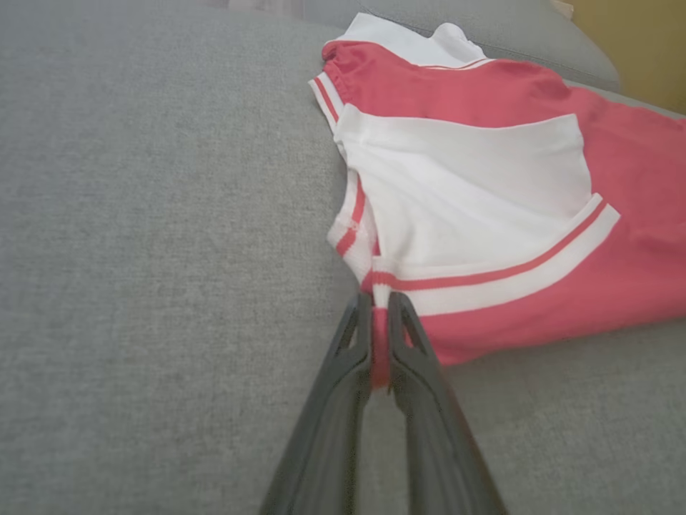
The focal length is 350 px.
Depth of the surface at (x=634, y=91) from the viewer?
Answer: about 24.9 in
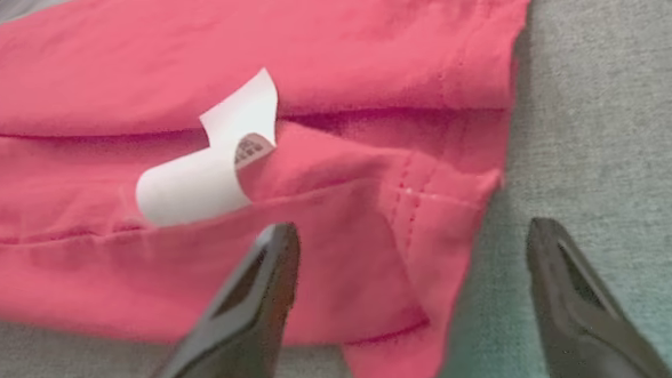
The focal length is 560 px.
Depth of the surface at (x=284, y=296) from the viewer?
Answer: about 3.7 in
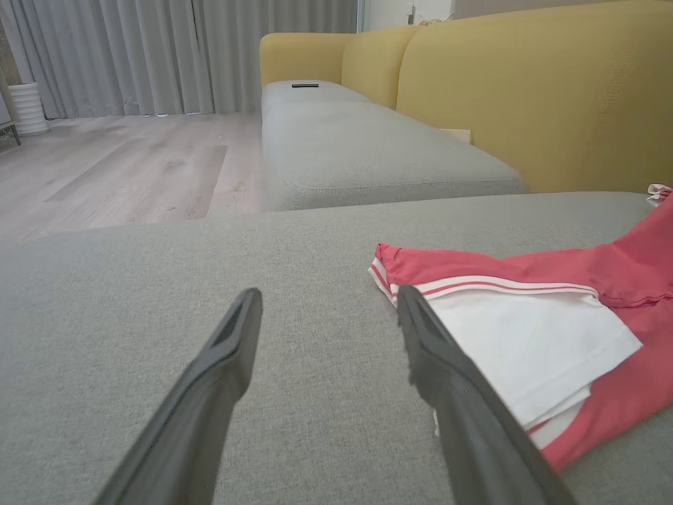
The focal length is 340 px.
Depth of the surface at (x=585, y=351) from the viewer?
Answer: about 8.6 in
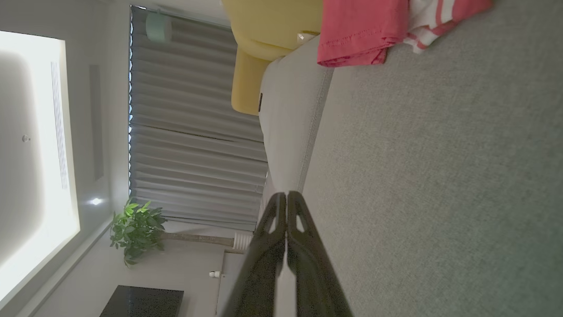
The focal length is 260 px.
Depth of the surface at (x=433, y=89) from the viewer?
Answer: about 6.8 in
